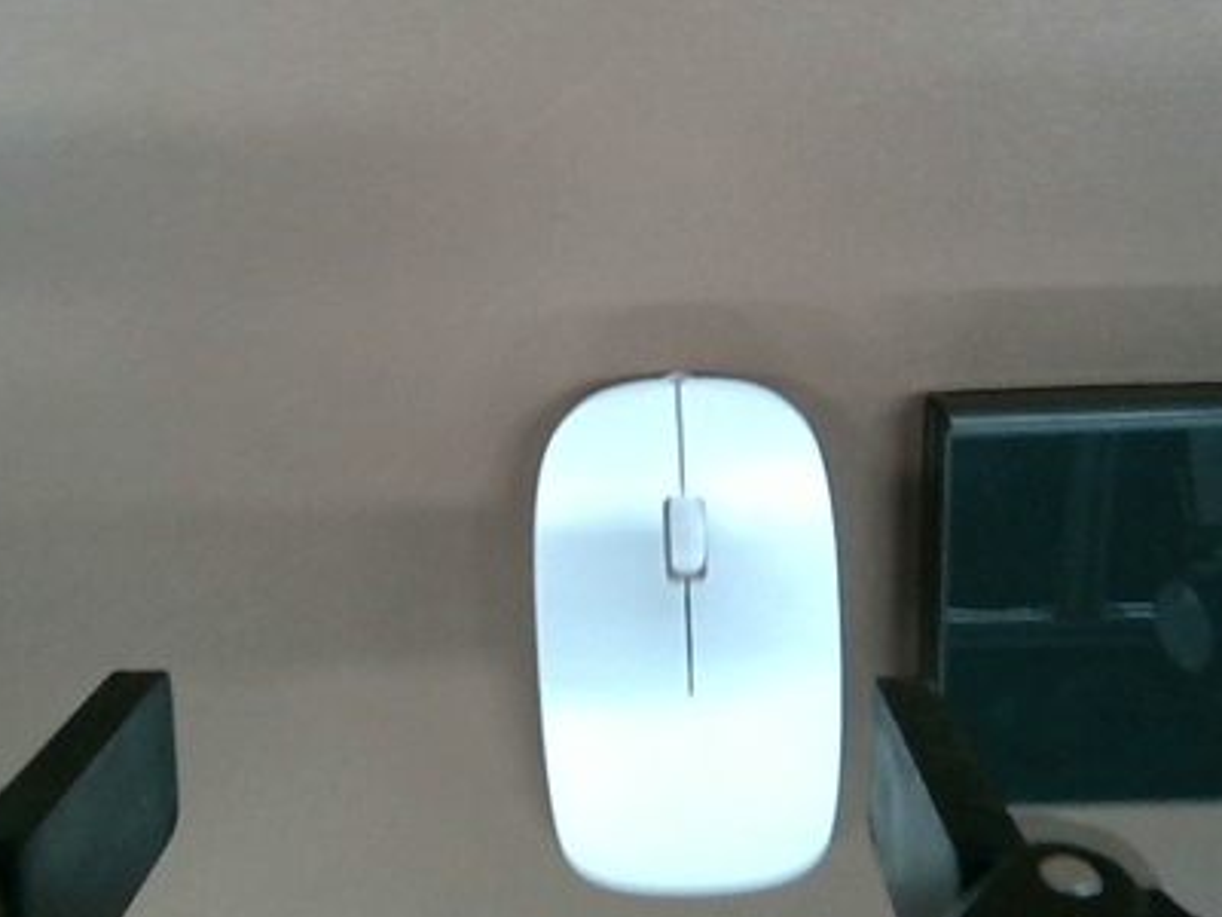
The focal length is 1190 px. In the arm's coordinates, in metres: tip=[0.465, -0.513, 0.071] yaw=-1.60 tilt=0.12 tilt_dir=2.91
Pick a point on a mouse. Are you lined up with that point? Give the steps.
Mouse: at (685, 533)
Where the gripper would land: (546, 574)
Error right in the picture: about 0.025 m
Error up in the picture: about 0.009 m
Picture right, in the arm's axes = (cos(yaw), sin(yaw)) = (cos(-1.60), sin(-1.60)) = (-0.029, -1.000)
Picture up, in the arm's axes = (-sin(yaw), cos(yaw)) = (1.000, -0.029)
Move = error right * picture right + error up * picture up = 0.025 * (-0.029, -1.000) + 0.009 * (1.000, -0.029) = (0.008, -0.025) m
New position = tip + move = (0.465, -0.513) + (0.008, -0.025) = (0.473, -0.538) m
Length of the move = sqrt(0.008^2 + (-0.025)^2) = 0.026 m
Lined up (within 0.02 m)? 0.026 >= 0.02, so no
